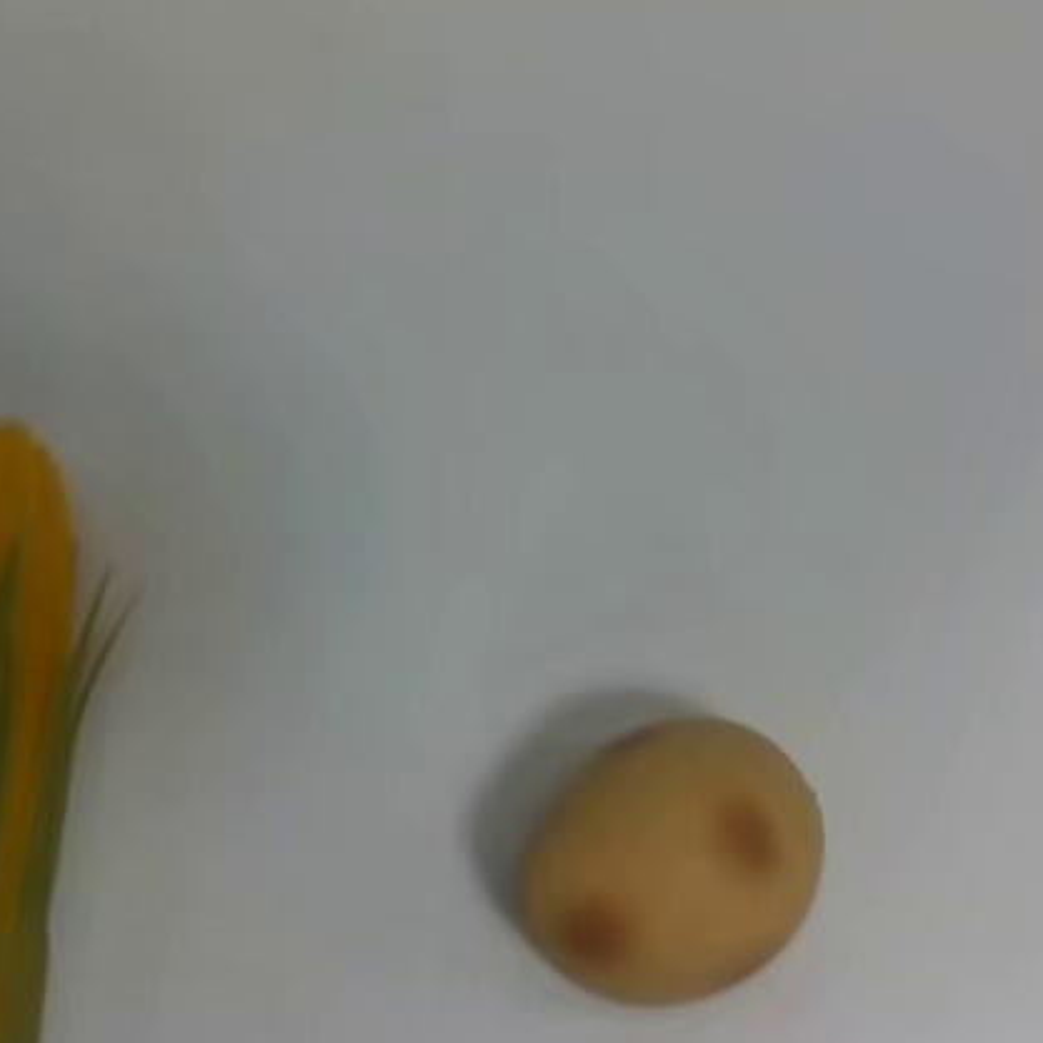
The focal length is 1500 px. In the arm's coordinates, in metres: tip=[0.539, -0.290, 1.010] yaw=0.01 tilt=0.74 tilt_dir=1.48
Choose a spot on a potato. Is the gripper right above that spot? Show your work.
Potato: at (676, 861)
Where the gripper would land: (465, 996)
Offset right in the picture: about 0.045 m
Offset up in the picture: about 0.027 m
Picture right, in the arm's axes = (cos(yaw), sin(yaw)) = (cos(0.01), sin(0.01)) = (1.000, 0.010)
Picture up, in the arm's axes = (-sin(yaw), cos(yaw)) = (-0.010, 1.000)
Move = offset right * picture right + offset up * picture up = 0.045 * (1.000, 0.010) + 0.027 * (-0.010, 1.000) = (0.045, 0.027) m
New position = tip + move = (0.539, -0.290) + (0.045, 0.027) = (0.584, -0.263) m
Length of the move = sqrt(0.045^2 + 0.027^2) = 0.052 m
Lined up (within 0.02 m)? 0.052 >= 0.02, so no
